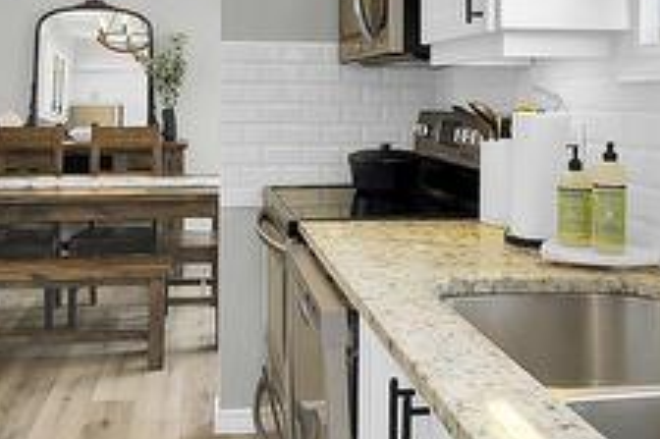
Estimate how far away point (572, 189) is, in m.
1.668
